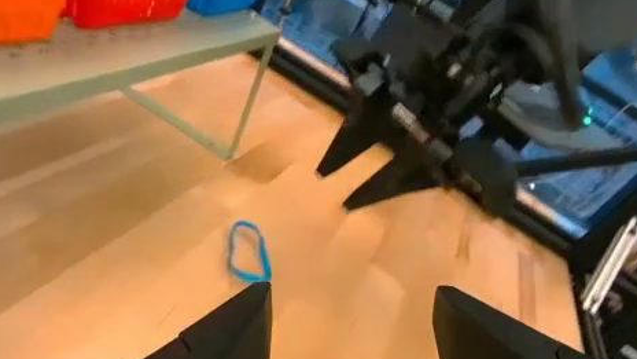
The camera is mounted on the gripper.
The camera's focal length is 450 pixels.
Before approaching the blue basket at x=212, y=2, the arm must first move 8.6 cm to the left and 10.0 cm up.
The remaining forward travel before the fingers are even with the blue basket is 28.2 cm.
